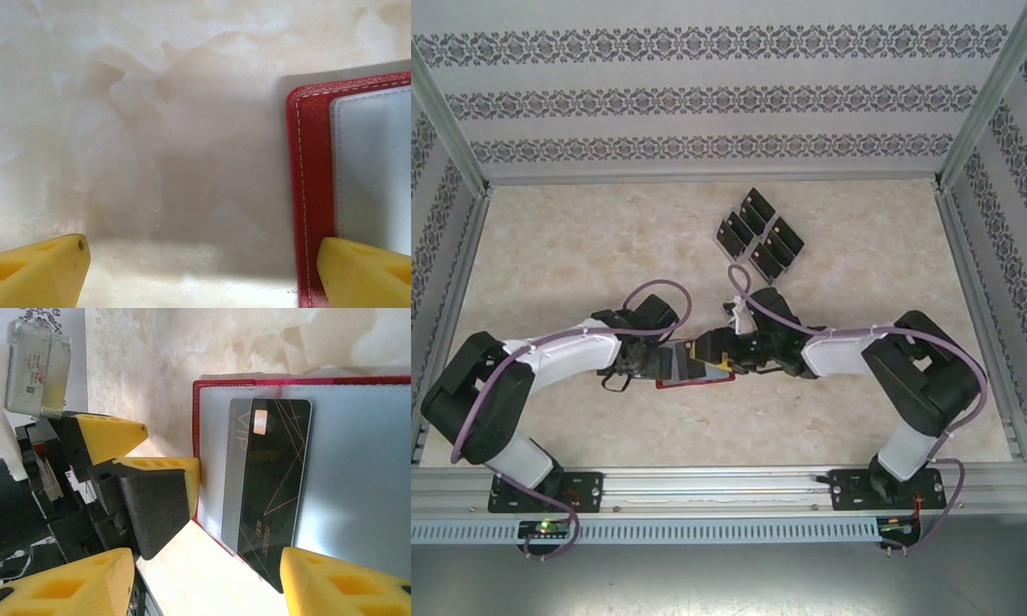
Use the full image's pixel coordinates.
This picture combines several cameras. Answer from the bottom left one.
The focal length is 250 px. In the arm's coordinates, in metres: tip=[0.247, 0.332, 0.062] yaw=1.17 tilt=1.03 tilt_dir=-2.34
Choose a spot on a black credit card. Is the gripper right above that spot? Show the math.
Black credit card: pixel (275, 501)
Going straight down, the gripper lands at: (284, 534)
Error right in the image ~ -0.005 m
Error up in the image ~ 0.015 m
Image right, in the arm's axes = (cos(yaw), sin(yaw)) = (cos(1.17), sin(1.17)) = (0.390, 0.921)
Image up, in the arm's axes = (-sin(yaw), cos(yaw)) = (-0.921, 0.390)
Move = error right * image right + error up * image up = -0.005 * (0.390, 0.921) + 0.015 * (-0.921, 0.390) = (-0.016, 0.001) m
New position = tip + move = (0.247, 0.332) + (-0.016, 0.001) = (0.231, 0.333) m
Length of the move = sqrt((-0.016)**2 + 0.001**2) = 0.016 m
Lined up (within 0.02 m)? 0.016 < 0.02, so yes
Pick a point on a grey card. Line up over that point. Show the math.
Grey card: pixel (232, 480)
Going straight down, the gripper lands at: (284, 534)
Error right in the image ~ -0.039 m
Error up in the image ~ 0.019 m
Image right, in the arm's axes = (cos(yaw), sin(yaw)) = (cos(1.17), sin(1.17)) = (0.390, 0.921)
Image up, in the arm's axes = (-sin(yaw), cos(yaw)) = (-0.921, 0.390)
Move = error right * image right + error up * image up = -0.039 * (0.390, 0.921) + 0.019 * (-0.921, 0.390) = (-0.033, -0.029) m
New position = tip + move = (0.247, 0.332) + (-0.033, -0.029) = (0.214, 0.303) m
Length of the move = sqrt((-0.033)**2 + (-0.029)**2) = 0.044 m
Lined up to begin with (within 0.02 m)? 0.044 >= 0.02, so no
